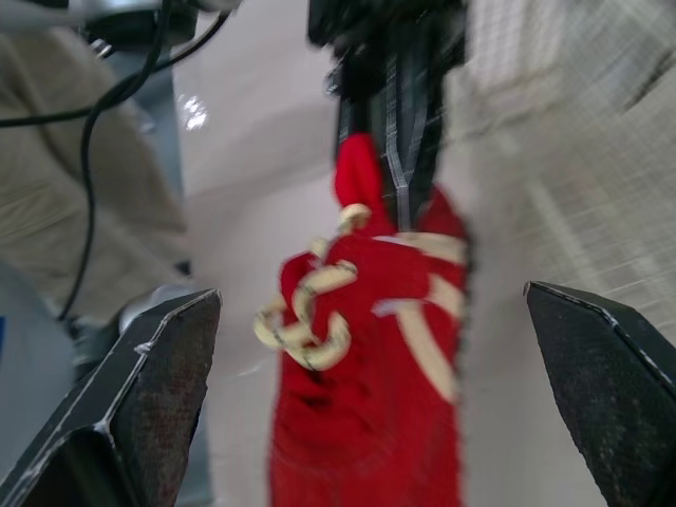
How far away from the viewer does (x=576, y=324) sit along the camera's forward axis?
0.080 m

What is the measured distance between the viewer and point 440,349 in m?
0.122

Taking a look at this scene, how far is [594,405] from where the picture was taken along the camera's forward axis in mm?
75

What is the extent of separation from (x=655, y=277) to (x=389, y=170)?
0.656 ft

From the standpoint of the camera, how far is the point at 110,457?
0.192 feet

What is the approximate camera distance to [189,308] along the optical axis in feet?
0.280

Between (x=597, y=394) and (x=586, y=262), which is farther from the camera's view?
(x=586, y=262)

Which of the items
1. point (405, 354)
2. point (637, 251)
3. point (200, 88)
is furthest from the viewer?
point (200, 88)

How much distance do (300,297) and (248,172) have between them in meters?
0.257

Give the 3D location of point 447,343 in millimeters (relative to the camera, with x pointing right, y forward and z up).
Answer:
(32, 124, -26)

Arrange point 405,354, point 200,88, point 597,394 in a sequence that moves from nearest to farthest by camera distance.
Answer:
point 597,394, point 405,354, point 200,88

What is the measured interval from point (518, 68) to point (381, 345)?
0.997 ft

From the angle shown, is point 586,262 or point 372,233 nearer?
point 372,233

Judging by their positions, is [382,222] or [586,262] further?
[586,262]

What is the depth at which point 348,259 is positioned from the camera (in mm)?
124

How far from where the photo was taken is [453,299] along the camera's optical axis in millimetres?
131

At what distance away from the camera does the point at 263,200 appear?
0.335 meters

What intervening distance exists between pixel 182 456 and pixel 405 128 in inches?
4.56

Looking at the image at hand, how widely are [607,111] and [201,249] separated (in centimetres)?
32.1

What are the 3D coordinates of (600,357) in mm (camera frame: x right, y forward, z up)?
(46, 73, -18)

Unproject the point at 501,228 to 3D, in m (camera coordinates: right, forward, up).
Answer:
(0.109, 0.277, 0.019)

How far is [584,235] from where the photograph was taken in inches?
10.33
